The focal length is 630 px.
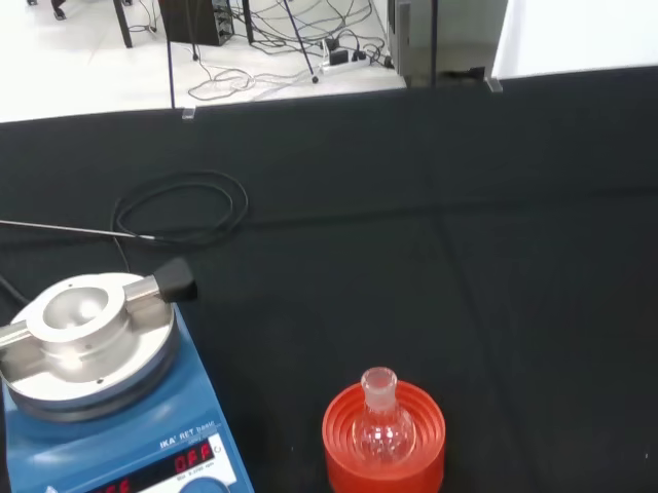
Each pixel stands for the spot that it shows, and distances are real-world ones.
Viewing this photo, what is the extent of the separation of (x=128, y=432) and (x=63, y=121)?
68.2 cm

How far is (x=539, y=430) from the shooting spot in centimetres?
53.0

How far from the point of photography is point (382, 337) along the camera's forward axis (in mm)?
618

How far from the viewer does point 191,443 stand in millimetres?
477

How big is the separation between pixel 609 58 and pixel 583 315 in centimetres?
104.5

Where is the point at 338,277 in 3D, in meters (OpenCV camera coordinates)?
(0.007, 0.033, 0.688)

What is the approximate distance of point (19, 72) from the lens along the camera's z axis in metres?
2.859

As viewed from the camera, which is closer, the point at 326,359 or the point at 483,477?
the point at 483,477

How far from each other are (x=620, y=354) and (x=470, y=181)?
0.310m

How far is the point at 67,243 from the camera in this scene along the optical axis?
2.497 ft

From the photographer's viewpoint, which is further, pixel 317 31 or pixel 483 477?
pixel 317 31

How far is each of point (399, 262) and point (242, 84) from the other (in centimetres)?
217.1

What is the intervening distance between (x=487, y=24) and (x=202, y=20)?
1.337 m

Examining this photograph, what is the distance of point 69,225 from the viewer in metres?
0.788

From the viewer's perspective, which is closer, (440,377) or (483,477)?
(483,477)

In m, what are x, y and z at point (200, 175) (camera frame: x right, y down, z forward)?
(-0.180, -0.100, 0.862)

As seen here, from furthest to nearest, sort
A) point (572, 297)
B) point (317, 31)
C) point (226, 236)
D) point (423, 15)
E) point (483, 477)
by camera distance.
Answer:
point (317, 31) > point (423, 15) > point (226, 236) > point (572, 297) > point (483, 477)

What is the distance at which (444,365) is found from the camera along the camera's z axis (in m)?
0.588

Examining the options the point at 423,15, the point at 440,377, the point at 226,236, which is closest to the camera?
the point at 440,377

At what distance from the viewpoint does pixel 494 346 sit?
1.978 ft

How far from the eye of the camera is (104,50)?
300.1cm

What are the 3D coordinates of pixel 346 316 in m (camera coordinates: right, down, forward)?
(0.015, 0.071, 0.642)

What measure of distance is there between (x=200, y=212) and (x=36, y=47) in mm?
2763
